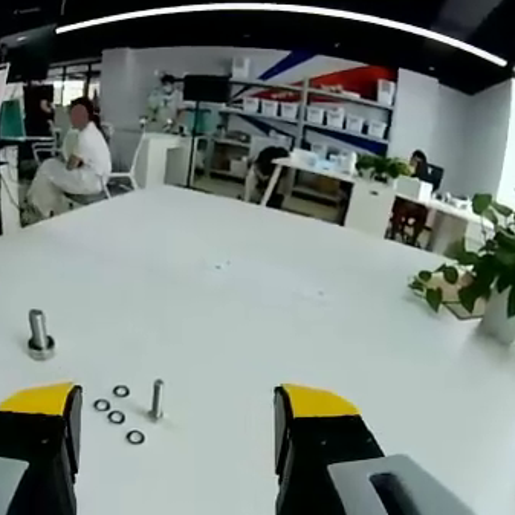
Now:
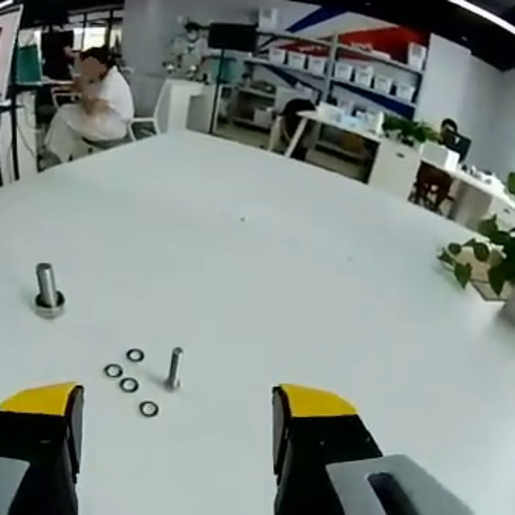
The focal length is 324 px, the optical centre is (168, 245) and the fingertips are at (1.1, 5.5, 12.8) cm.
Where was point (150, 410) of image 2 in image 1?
[137, 438]
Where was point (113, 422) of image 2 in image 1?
[103, 450]
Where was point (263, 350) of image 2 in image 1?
[242, 381]
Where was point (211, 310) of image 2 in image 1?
[191, 349]
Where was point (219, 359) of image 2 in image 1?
[200, 391]
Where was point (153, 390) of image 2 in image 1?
[139, 421]
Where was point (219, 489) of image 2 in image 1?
[207, 506]
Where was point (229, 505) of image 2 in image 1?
out of view
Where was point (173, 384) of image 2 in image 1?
[156, 414]
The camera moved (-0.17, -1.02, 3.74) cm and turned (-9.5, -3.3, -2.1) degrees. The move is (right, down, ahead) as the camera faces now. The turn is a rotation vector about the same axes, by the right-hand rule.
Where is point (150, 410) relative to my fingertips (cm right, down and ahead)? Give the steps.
Same point in image 1: (137, 438)
Lens distortion: too large to triangulate
Depth ≈ 26.7 cm
Right of the camera ≈ -1.6 cm
Down from the camera ≈ 15.0 cm
From the fingertips = (right, down, depth) − fingertips = (-1.6, 15.0, 26.7) − (1.1, 5.5, 12.8) = (-2.7, 9.5, 13.9) cm
Is that point where the fingertips would close? no
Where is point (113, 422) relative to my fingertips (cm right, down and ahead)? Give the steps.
Same point in image 1: (103, 450)
Lens distortion: too large to triangulate
Depth ≈ 25.2 cm
Right of the camera ≈ -4.8 cm
Down from the camera ≈ 15.6 cm
From the fingertips = (right, down, depth) − fingertips = (-4.8, 15.6, 25.2) − (1.1, 5.5, 12.8) = (-5.9, 10.1, 12.4) cm
Is that point where the fingertips would close? no
